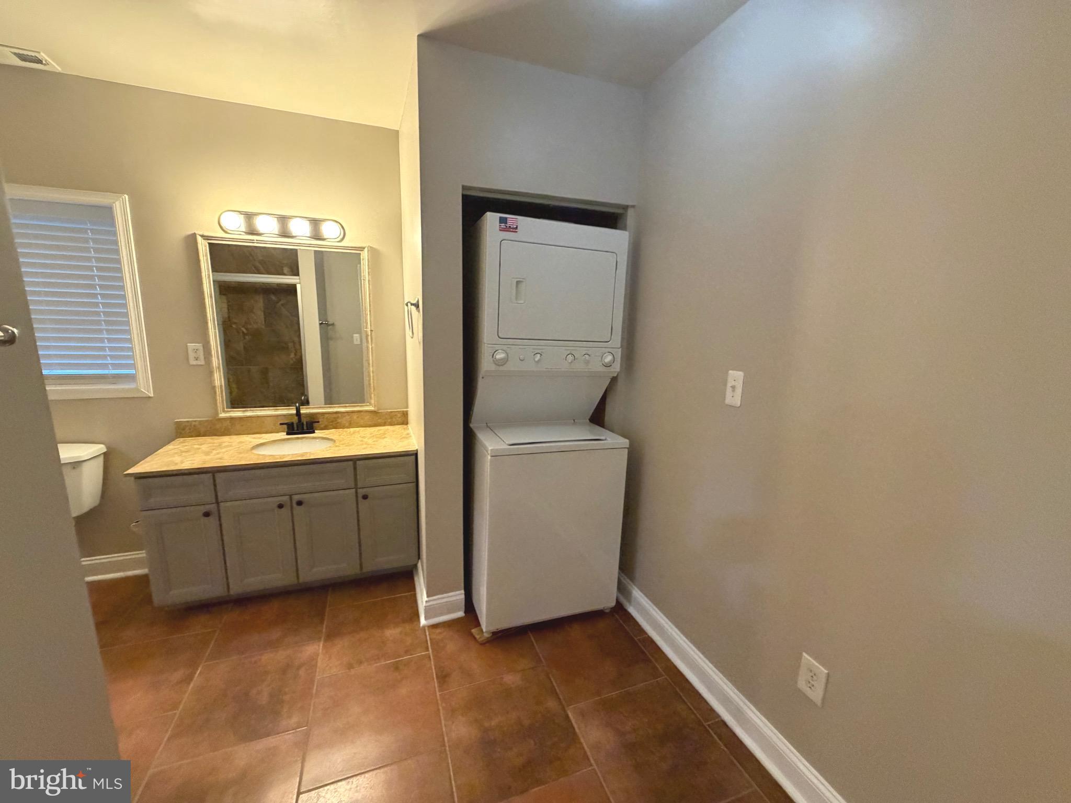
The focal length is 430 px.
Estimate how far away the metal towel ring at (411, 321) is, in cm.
193.6
